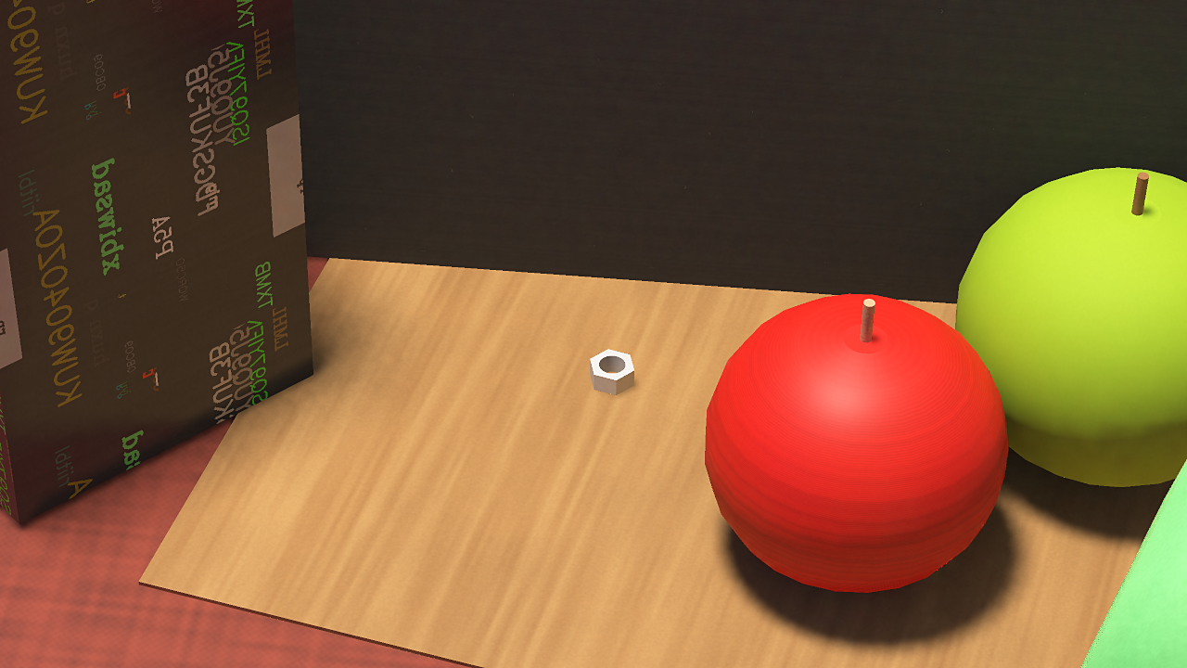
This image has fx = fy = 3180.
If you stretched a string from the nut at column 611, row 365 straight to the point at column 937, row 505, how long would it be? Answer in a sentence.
In the real scene, the nut at column 611, row 365 and the point at column 937, row 505 are separated by 11.4 cm, point to point.
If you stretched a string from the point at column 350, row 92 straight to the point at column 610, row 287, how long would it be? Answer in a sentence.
In the real scene, the point at column 350, row 92 and the point at column 610, row 287 are separated by 8.2 cm, point to point.
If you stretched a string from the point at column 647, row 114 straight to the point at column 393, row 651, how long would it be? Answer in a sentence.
In the real scene, the point at column 647, row 114 and the point at column 393, row 651 are separated by 14.5 cm, point to point.
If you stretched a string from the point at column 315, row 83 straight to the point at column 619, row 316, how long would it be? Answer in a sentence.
In the real scene, the point at column 315, row 83 and the point at column 619, row 316 are separated by 9.3 cm, point to point.
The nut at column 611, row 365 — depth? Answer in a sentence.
The camera sees the nut at column 611, row 365 at a depth of 75.6 cm.
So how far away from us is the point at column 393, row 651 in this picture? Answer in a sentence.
The distance between the lens and the point at column 393, row 651 is 69.0 cm.
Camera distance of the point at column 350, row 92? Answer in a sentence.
The estimated depth of the point at column 350, row 92 from the camera is 75.2 cm.
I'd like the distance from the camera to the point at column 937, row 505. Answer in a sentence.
The camera sees the point at column 937, row 505 at a depth of 67.0 cm.
